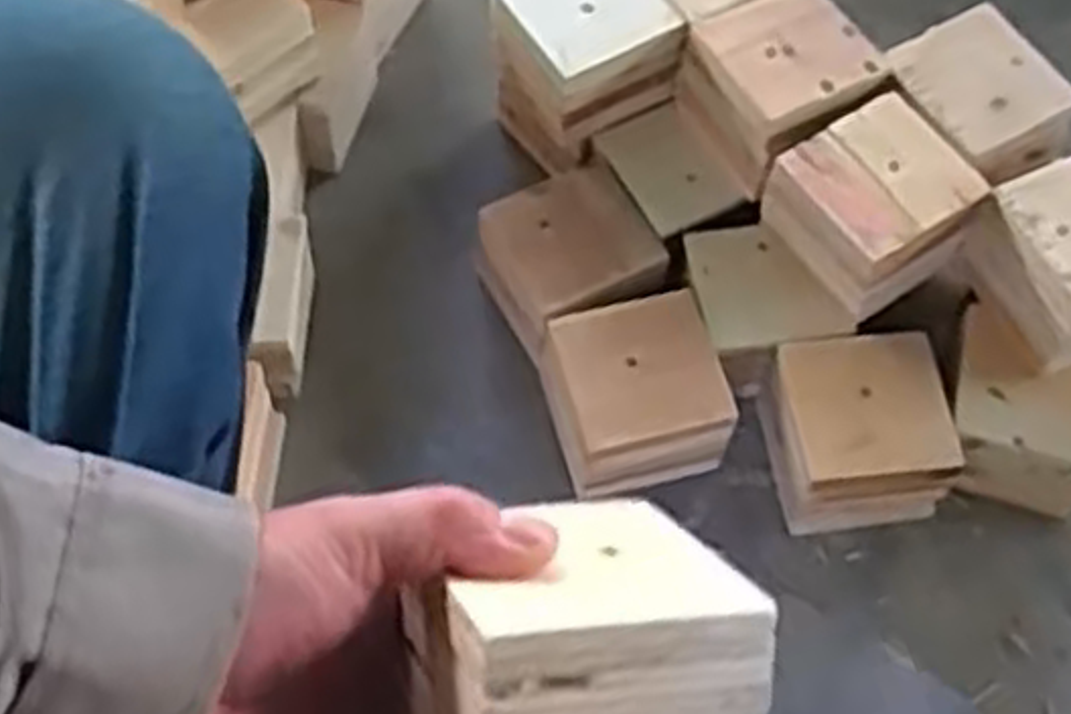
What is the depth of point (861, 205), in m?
0.831
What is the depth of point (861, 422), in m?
0.835
